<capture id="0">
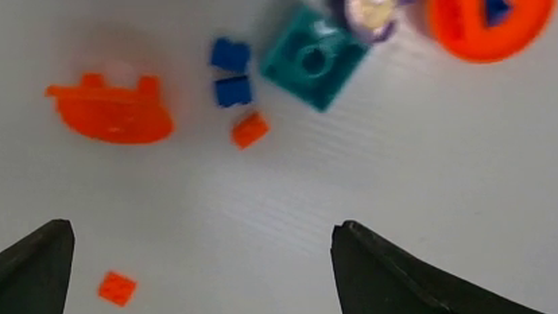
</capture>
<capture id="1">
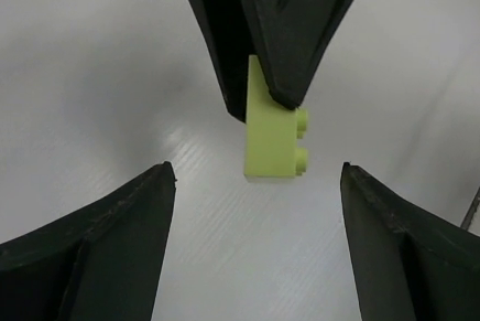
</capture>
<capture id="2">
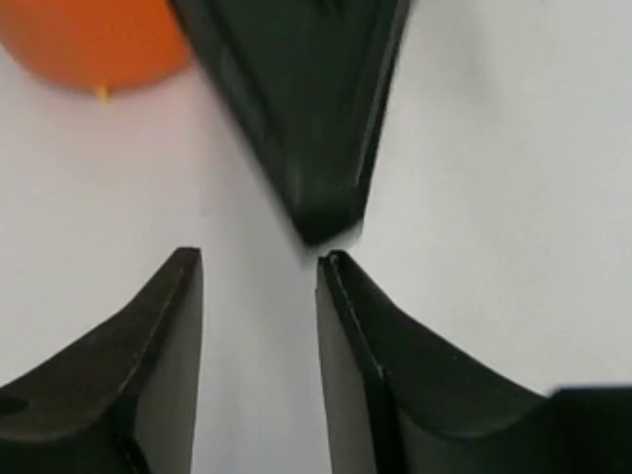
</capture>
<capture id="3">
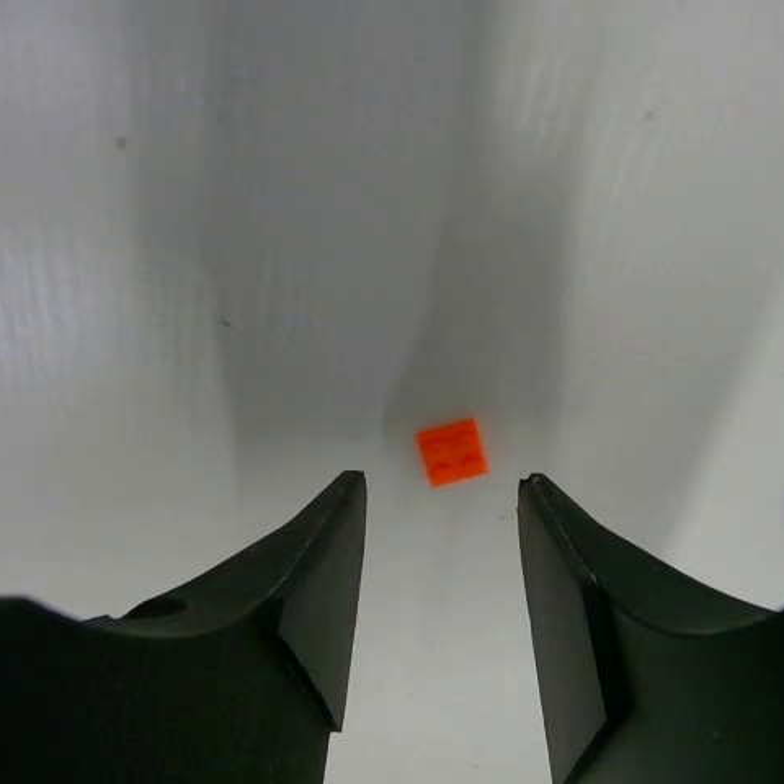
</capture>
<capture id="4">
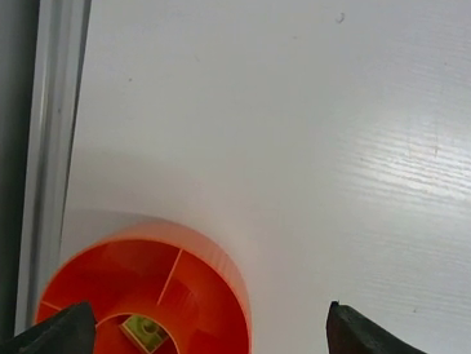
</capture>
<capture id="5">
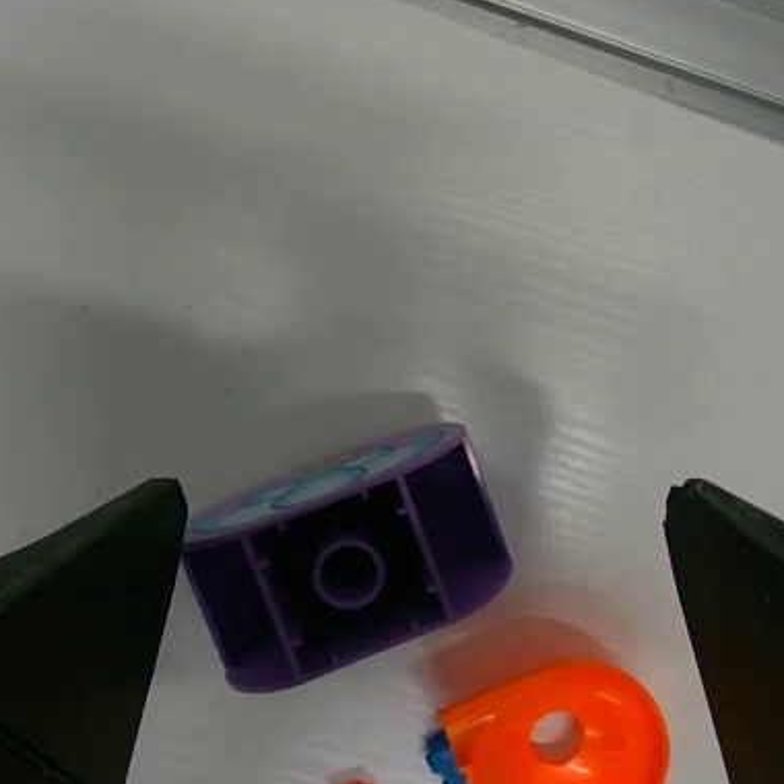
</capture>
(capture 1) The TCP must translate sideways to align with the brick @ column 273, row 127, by 0.006 m to the right.
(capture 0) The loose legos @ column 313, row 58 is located 0.093 m from the end effector's fingertips.
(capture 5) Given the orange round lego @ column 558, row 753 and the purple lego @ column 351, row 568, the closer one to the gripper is the purple lego.
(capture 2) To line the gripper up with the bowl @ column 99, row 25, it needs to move 0.080 m to the left.
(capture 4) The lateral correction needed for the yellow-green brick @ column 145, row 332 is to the left.
